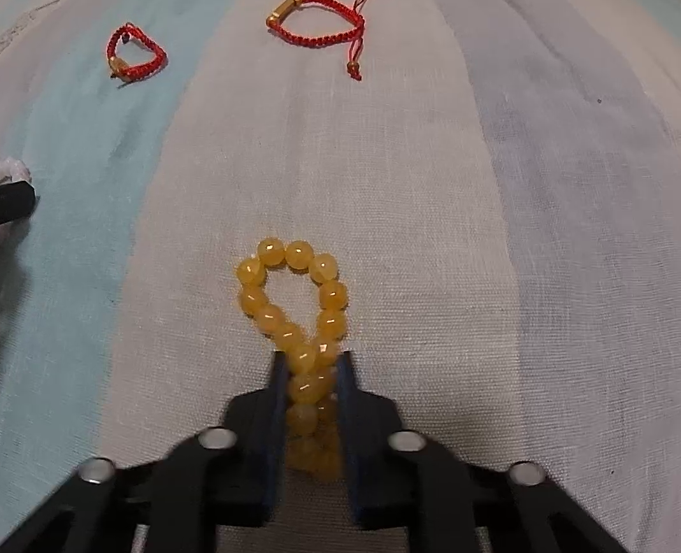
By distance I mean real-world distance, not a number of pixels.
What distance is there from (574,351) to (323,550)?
10.8cm

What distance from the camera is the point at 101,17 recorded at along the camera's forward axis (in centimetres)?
26.2

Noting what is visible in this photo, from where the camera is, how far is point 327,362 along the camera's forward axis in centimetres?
12.1

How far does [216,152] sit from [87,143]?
0.279 ft

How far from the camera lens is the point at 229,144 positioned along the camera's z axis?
0.16 metres

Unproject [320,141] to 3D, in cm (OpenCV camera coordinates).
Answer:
(-0.8, -5.8, 16.2)

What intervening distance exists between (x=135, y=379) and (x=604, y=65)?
1.042ft

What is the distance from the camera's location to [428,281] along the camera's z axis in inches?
5.31

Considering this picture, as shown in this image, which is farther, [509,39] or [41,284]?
[509,39]

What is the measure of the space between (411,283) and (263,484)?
0.09 meters

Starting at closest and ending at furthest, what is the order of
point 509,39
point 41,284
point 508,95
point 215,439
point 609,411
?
point 215,439, point 609,411, point 41,284, point 508,95, point 509,39

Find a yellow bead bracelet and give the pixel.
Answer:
[293, 294]

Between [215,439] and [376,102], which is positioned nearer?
[215,439]

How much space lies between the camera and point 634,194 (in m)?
0.15

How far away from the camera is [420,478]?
0.07 meters

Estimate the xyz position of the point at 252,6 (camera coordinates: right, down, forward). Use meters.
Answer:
(-0.060, -0.194, 0.228)

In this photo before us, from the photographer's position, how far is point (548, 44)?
19.9cm

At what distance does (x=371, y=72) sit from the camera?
0.596 feet
